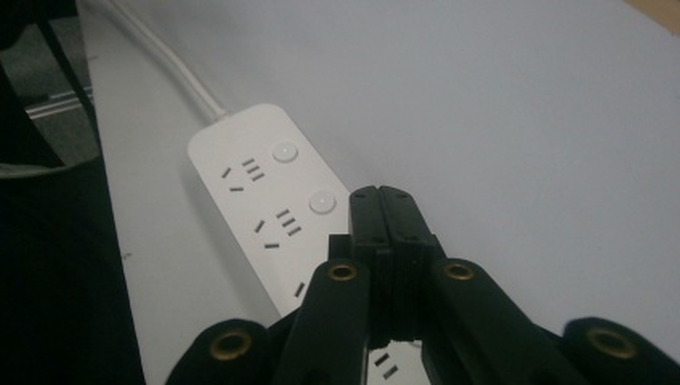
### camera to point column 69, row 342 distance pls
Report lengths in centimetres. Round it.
20 cm.

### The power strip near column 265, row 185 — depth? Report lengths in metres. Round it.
0.20 m.

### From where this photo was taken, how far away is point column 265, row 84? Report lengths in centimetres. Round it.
29 cm.

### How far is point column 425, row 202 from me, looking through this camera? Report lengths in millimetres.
237 mm.

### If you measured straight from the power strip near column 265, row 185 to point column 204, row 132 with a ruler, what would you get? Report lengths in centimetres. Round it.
6 cm.

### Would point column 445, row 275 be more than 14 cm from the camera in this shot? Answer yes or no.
No.

